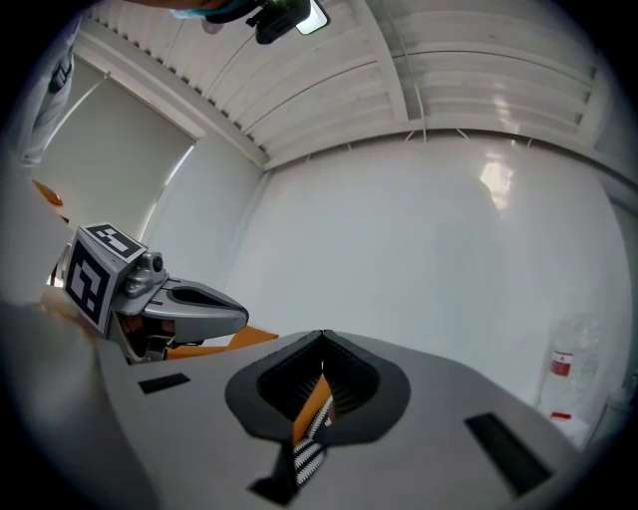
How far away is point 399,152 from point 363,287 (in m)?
1.196

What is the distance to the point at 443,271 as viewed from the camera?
67.2cm

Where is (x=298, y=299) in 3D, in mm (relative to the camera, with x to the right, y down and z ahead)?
(-162, 324, 1073)

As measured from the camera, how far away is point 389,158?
1.118 metres

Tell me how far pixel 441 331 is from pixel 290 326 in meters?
0.936

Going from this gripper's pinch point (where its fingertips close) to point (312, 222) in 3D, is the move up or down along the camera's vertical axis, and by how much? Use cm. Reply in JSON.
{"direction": "up", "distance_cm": 33.6}

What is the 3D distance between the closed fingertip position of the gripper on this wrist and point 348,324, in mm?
832

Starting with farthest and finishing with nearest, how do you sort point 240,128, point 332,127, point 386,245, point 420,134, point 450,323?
1. point 240,128
2. point 332,127
3. point 420,134
4. point 386,245
5. point 450,323

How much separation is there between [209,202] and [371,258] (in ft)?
6.355

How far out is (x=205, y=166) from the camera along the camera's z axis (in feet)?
4.785

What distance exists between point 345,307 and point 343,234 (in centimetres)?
51.0

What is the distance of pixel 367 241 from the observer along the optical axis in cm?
97.0

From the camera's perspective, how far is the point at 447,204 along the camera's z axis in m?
0.761

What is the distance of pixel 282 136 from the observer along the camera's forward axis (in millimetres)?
1669

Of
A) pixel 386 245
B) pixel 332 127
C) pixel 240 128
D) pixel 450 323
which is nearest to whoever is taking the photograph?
pixel 450 323

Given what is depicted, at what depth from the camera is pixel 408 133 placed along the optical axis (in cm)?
110.1

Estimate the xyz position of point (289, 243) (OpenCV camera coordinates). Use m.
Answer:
(-0.280, -0.106, 1.334)

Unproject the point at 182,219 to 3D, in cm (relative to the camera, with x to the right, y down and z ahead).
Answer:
(-156.5, -40.7, 133.6)

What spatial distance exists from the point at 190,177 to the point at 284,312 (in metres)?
1.876

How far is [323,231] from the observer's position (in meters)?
1.187

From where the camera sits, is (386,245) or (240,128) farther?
(240,128)

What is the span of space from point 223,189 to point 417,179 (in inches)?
84.67

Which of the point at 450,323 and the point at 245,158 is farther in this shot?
the point at 245,158

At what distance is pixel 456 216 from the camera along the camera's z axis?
28.06 inches

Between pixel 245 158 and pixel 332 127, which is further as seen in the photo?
pixel 245 158

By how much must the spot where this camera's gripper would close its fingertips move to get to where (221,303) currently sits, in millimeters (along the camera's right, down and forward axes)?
(-103, 1, 40)

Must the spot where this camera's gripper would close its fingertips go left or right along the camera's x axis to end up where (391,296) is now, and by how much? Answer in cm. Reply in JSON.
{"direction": "right", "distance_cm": 39.9}
